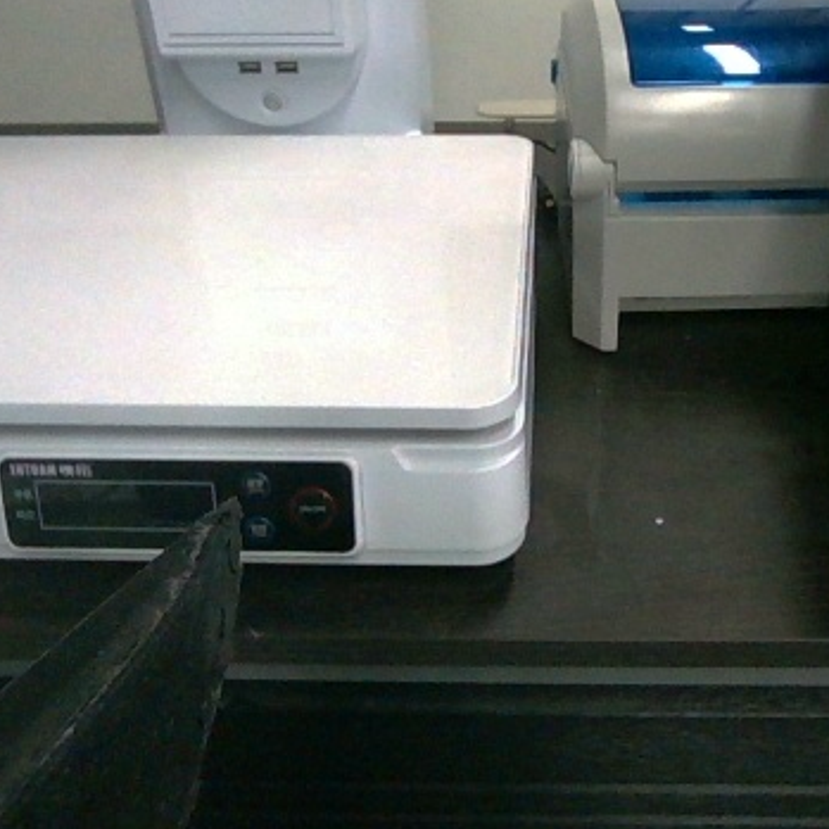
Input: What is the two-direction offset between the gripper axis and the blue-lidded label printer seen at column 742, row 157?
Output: Right: 90 millimetres, then down: 100 millimetres.
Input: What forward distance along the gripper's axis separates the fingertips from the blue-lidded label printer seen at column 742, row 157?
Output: Approximately 381 millimetres.
